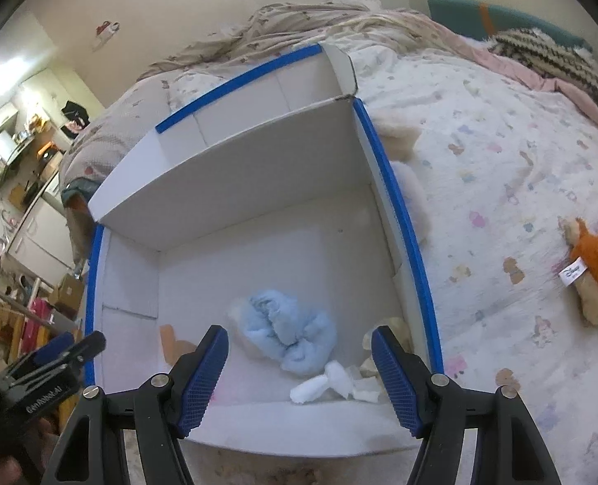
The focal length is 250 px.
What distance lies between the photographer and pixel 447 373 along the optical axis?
17.4 centimetres

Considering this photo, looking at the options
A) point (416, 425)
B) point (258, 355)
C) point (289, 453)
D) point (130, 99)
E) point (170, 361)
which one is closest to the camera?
point (416, 425)

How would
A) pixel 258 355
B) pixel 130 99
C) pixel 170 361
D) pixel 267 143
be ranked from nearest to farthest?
pixel 267 143 → pixel 258 355 → pixel 170 361 → pixel 130 99

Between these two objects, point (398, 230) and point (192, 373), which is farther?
point (398, 230)

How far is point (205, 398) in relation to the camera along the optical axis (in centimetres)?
7.8

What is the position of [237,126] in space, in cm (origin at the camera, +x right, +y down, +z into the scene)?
(-10.5, -20.3, 40.1)

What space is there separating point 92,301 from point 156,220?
0.134 metres

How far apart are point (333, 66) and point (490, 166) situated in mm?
269

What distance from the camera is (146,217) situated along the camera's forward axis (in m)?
0.277

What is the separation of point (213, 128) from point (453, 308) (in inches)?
17.66

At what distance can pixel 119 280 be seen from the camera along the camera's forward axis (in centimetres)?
27.5

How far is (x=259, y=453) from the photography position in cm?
10.3

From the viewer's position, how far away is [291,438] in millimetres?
121

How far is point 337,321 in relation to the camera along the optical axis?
0.233 metres

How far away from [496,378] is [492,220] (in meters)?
0.170

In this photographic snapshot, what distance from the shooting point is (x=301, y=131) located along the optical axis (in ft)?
0.663

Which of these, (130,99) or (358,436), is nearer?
(358,436)

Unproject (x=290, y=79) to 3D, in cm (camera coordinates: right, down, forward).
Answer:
(-1.5, -26.7, 35.2)

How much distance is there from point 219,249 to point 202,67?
132.0cm

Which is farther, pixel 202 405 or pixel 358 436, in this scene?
pixel 358 436

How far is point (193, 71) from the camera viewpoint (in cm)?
84.9

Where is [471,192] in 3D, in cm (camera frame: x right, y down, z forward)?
(21.1, -6.7, 25.7)
